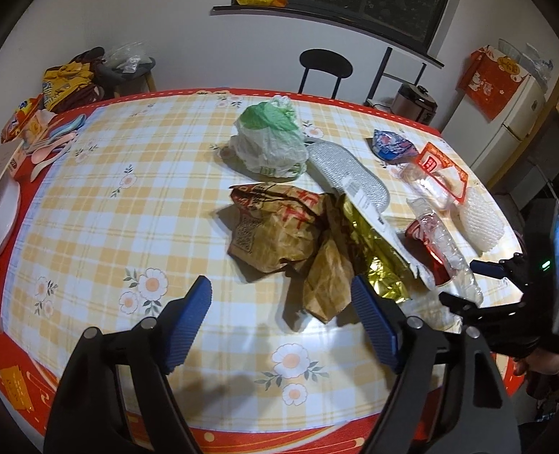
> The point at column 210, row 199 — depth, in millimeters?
291 mm.
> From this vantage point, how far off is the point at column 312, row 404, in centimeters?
18 cm.
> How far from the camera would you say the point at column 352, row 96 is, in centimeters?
128 cm.
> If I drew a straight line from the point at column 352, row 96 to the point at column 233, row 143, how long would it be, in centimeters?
137 cm.
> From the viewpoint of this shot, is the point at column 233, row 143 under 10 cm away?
No.
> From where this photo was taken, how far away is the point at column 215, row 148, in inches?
14 in.
